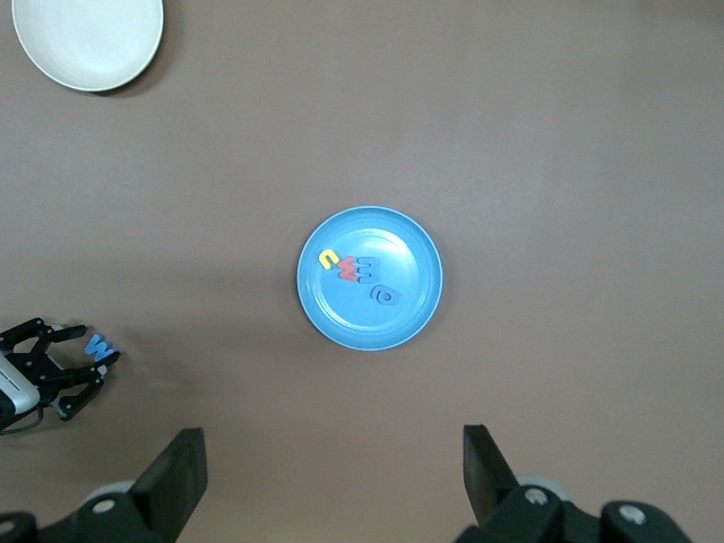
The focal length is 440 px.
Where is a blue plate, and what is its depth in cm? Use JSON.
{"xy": [370, 266], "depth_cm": 61.0}
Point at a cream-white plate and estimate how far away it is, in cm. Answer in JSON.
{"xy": [92, 45], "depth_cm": 58.3}
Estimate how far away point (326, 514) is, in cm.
64.8
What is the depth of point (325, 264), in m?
0.610
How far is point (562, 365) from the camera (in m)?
0.619
